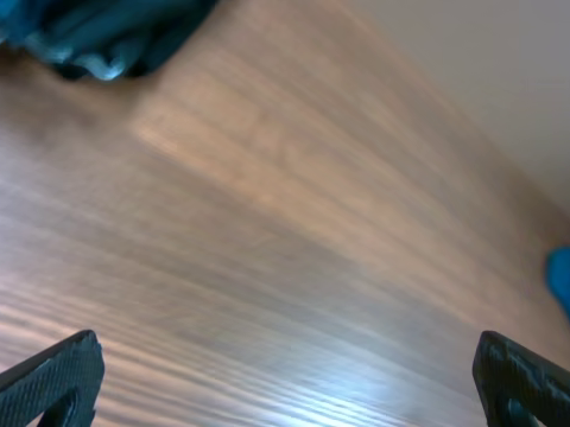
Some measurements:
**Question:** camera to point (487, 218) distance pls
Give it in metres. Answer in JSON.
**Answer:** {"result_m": 0.585}

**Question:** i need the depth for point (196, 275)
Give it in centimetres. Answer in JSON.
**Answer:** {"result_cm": 27.3}

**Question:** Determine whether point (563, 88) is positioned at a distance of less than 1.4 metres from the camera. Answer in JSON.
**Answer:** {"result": true}

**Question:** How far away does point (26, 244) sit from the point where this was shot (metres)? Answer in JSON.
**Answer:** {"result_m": 0.218}

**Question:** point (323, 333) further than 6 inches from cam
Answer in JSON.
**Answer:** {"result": true}

